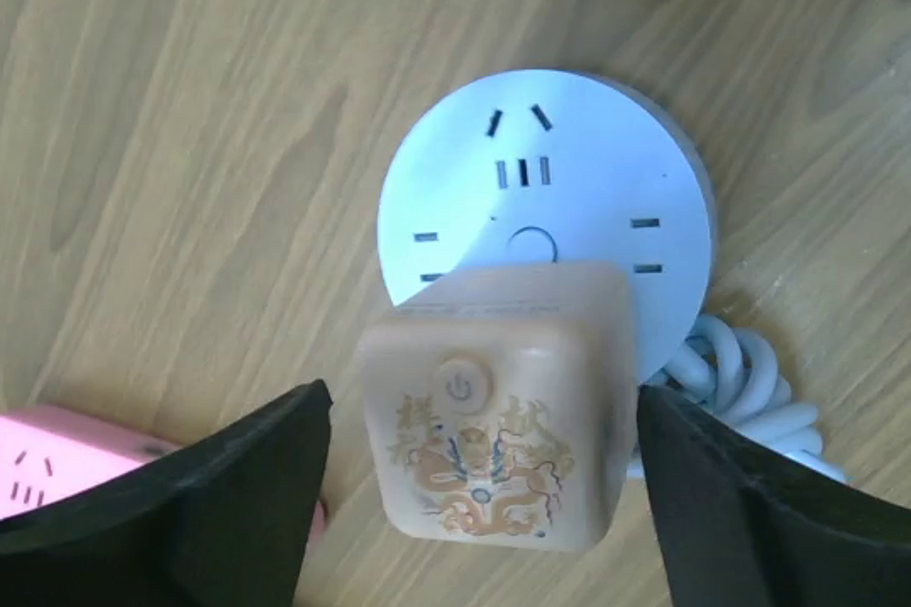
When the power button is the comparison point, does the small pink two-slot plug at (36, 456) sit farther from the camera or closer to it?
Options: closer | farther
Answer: farther
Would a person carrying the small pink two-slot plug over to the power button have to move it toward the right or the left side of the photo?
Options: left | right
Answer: right
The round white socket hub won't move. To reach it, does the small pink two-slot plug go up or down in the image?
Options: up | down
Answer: up
